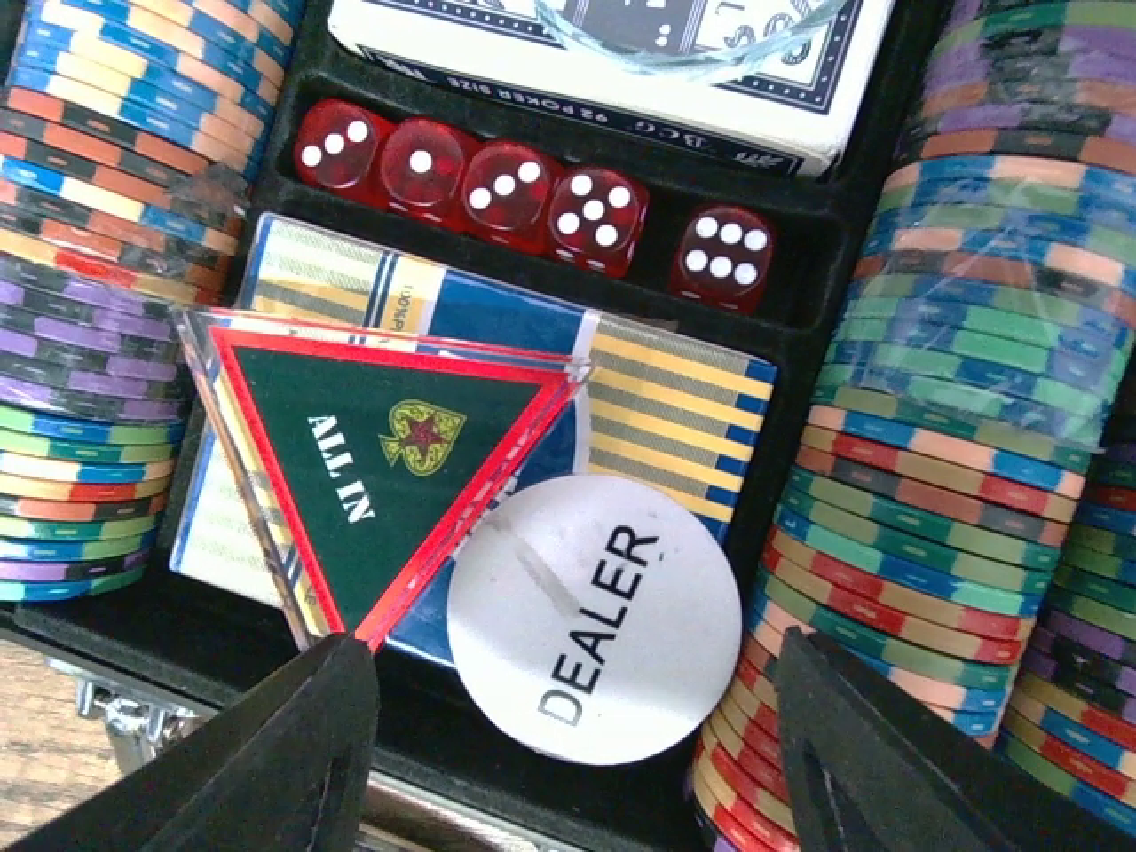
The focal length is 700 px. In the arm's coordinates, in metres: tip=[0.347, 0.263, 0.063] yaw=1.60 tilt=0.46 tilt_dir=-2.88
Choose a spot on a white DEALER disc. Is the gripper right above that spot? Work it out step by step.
White DEALER disc: pixel (593, 616)
Spot straight below the gripper: (583, 653)
Error right in the picture ~ 0.001 m
Error up in the picture ~ 0.006 m
Picture right, in the arm's axes = (cos(yaw), sin(yaw)) = (cos(1.60), sin(1.60)) = (-0.029, 1.000)
Picture up, in the arm's axes = (-sin(yaw), cos(yaw)) = (-1.000, -0.029)
Move = error right * picture right + error up * picture up = 0.001 * (-0.029, 1.000) + 0.006 * (-1.000, -0.029) = (-0.006, 0.001) m
Target = tip + move = (0.347, 0.263) + (-0.006, 0.001) = (0.341, 0.264) m
Length of the move = sqrt((-0.006)**2 + 0.001**2) = 0.006 m
Lined up (within 0.02 m)? 0.006 < 0.02, so yes
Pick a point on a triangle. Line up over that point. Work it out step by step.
Triangle: pixel (384, 444)
Spot straight below the gripper: (583, 653)
Error right in the picture ~ -0.033 m
Error up in the picture ~ 0.032 m
Picture right, in the arm's axes = (cos(yaw), sin(yaw)) = (cos(1.60), sin(1.60)) = (-0.029, 1.000)
Picture up, in the arm's axes = (-sin(yaw), cos(yaw)) = (-1.000, -0.029)
Move = error right * picture right + error up * picture up = -0.033 * (-0.029, 1.000) + 0.032 * (-1.000, -0.029) = (-0.031, -0.034) m
Target = tip + move = (0.347, 0.263) + (-0.031, -0.034) = (0.316, 0.229) m
Length of the move = sqrt((-0.031)**2 + (-0.034)**2) = 0.046 m
Lined up before moving (within 0.02 m)? 0.046 >= 0.02, so no
